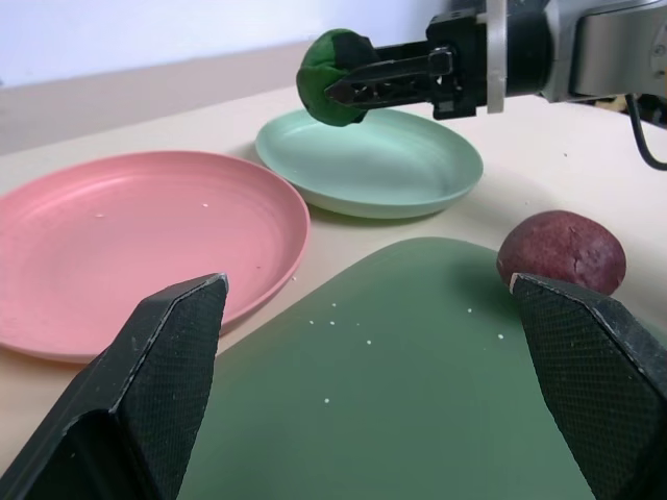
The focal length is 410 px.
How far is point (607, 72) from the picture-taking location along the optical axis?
22.0cm

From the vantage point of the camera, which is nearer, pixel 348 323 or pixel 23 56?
pixel 348 323

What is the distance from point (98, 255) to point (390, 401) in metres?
0.194

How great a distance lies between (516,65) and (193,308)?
0.233m

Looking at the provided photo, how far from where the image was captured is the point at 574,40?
0.223 meters

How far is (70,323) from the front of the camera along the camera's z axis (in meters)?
0.207

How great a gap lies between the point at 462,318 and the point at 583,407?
6.24 inches

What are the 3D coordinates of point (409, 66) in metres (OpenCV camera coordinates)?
(0.045, -0.109, 0.240)

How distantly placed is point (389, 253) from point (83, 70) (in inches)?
19.11

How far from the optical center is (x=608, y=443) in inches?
2.67

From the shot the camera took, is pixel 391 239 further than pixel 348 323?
Yes

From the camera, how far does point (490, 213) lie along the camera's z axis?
0.329m

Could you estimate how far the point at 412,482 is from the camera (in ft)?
0.513

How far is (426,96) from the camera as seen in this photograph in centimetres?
25.1

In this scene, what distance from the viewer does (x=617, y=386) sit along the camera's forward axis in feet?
0.213

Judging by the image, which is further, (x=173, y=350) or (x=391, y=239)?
(x=391, y=239)

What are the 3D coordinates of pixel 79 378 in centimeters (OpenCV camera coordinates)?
(-3.8, 1.9, 6.2)

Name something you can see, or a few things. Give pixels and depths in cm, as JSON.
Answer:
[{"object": "pink round plate", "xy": [137, 241], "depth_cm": 26.6}]
